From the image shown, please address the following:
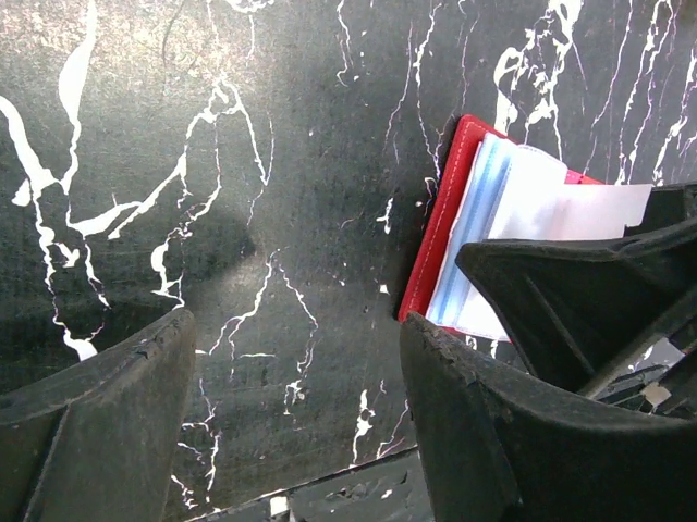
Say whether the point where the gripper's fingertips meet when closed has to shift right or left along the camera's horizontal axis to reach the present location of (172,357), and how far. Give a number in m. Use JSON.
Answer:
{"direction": "left", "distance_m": 0.030}

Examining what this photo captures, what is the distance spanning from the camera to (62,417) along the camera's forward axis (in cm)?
6.5

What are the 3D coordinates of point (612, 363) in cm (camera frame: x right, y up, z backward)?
(8.8, -3.4, -16.5)

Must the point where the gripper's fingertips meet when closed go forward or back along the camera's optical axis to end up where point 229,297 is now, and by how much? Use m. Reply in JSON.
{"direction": "forward", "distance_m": 0.028}

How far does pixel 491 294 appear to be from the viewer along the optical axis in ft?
0.678

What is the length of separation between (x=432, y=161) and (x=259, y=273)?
0.098m

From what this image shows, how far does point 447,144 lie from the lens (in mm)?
225

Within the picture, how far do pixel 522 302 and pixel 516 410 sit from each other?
0.420 ft

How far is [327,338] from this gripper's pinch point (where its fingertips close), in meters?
0.065

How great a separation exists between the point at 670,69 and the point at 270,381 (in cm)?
33.2

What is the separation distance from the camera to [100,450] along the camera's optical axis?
0.253 ft

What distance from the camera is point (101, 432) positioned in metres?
0.077

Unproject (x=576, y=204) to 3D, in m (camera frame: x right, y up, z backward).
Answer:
(0.118, 0.029, -0.256)

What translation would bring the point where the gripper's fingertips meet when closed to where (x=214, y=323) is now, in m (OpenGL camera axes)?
(-0.034, -0.005, -0.027)

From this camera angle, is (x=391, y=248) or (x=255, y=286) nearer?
(x=255, y=286)

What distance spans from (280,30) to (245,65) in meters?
0.018

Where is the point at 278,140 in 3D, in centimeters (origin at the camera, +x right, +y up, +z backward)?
(-2.6, 4.4, -17.3)

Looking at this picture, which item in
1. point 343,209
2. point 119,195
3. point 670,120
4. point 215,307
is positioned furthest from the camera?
point 670,120

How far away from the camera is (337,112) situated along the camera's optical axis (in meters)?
0.185

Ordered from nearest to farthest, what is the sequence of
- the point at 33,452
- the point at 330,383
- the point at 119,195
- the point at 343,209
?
the point at 33,452
the point at 119,195
the point at 343,209
the point at 330,383

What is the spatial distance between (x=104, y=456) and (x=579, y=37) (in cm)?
29.4

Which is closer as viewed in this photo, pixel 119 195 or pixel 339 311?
pixel 119 195

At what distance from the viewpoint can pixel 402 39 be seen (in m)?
0.195

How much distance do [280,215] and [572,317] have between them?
0.115 metres

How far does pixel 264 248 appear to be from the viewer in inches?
7.11

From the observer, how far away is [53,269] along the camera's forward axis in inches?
5.41

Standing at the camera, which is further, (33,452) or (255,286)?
(255,286)
